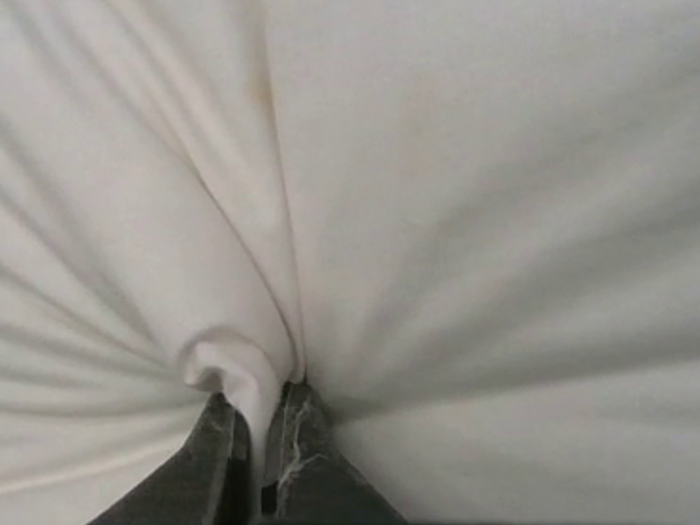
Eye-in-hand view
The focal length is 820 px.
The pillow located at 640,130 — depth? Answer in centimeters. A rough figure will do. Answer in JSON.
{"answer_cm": 11}
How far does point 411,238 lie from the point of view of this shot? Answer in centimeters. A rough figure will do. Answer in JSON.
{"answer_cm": 13}
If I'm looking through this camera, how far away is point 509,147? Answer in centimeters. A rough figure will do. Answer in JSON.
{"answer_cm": 12}
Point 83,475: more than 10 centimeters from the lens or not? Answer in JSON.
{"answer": true}
